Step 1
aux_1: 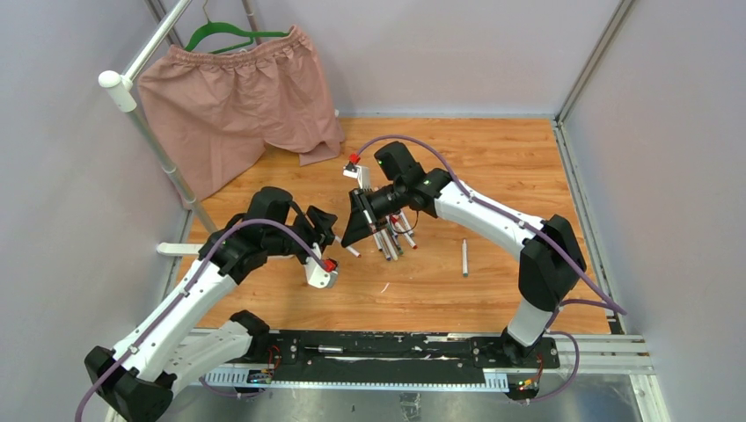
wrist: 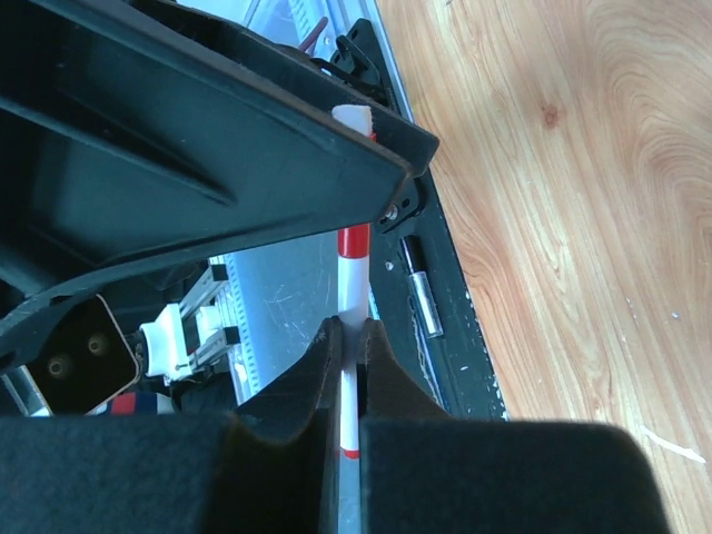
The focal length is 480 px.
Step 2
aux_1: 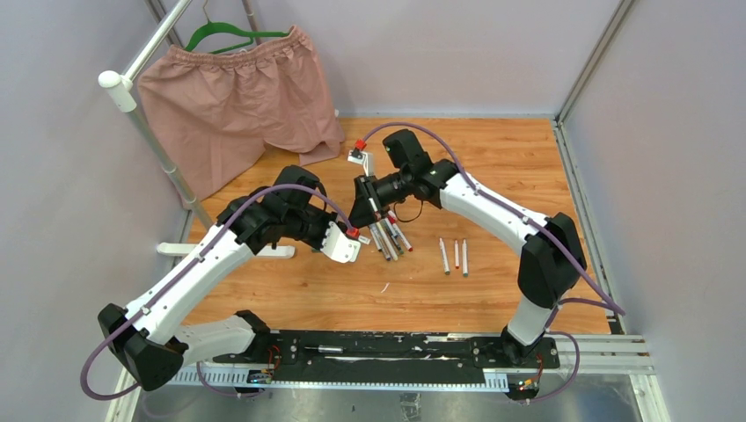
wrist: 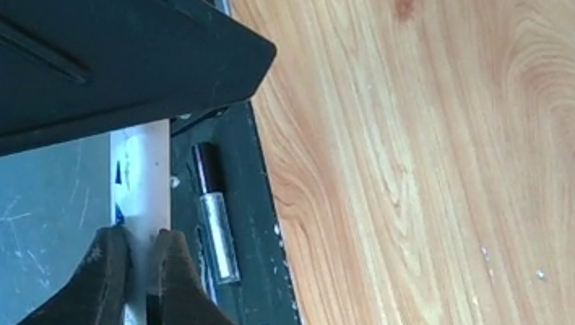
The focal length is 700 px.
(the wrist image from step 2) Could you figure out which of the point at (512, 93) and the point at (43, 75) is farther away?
The point at (512, 93).
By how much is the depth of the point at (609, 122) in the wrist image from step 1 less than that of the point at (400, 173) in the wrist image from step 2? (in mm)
90 mm.
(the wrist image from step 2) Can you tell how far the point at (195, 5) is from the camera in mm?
136 mm.
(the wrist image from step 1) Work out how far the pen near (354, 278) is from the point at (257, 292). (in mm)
608 mm.
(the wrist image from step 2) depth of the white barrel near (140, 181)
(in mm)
136 mm.
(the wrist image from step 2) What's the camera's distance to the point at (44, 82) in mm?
128 mm.
